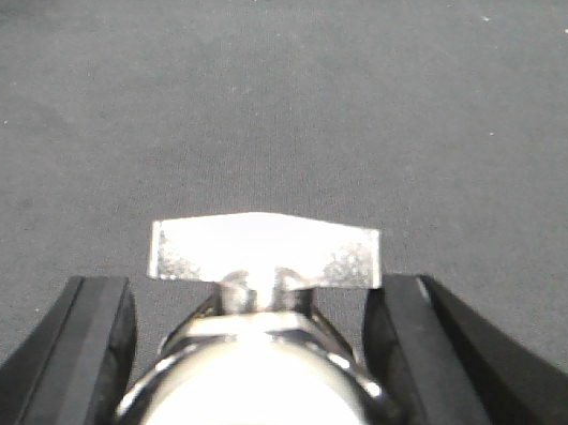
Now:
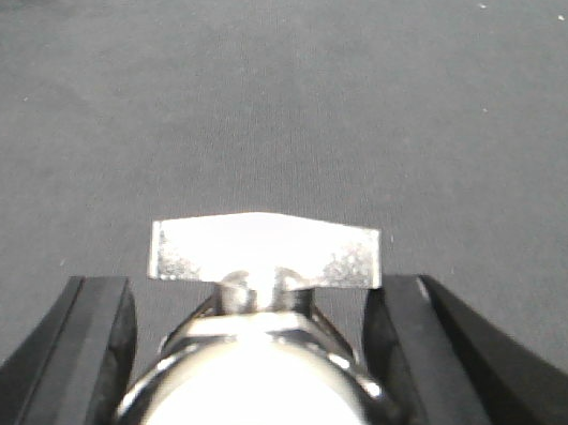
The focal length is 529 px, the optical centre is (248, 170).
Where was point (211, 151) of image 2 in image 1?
[201, 179]
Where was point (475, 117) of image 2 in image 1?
[481, 140]
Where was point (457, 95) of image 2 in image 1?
[461, 117]
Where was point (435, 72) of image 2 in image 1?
[438, 91]
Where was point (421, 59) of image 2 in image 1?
[423, 77]
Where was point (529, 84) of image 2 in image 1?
[537, 103]
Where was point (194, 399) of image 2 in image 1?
on the gripper
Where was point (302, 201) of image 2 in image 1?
hidden
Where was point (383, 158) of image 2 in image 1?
[384, 187]
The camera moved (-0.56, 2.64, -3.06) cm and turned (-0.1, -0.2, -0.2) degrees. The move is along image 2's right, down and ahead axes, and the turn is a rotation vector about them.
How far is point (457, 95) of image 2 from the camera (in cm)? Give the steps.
In image 1: (461, 117)
Lens distortion: small
With the camera's turn undone = (461, 117) rotated by (0.1, 0.2, 0.2) degrees = (463, 117)
Disparity in y = 117 − 95 = 22 px
Pixels from centre = 117 − 170 = -53 px
Depth = (focal length × move down − pixels from centre × move ahead) ÷ disparity = (529 × 2.64 − (-53) × (-3.06)) ÷ 22 = (1396.56 − 162.18) ÷ 22 = 1234.38 ÷ 22 = 56.1 cm
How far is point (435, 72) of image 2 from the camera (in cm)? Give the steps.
In image 1: (438, 91)
Lens distortion: small
With the camera's turn undone = (438, 91) rotated by (0.1, 0.2, 0.2) degrees = (440, 91)
Disparity in y = 91 − 72 = 19 px
Pixels from centre = 91 − 170 = -79 px
Depth = (focal length × move down − pixels from centre × move ahead) ÷ disparity = (529 × 2.64 − (-79) × (-3.06)) ÷ 19 = (1396.56 − 241.74) ÷ 19 = 1154.82 ÷ 19 = 60.8 cm
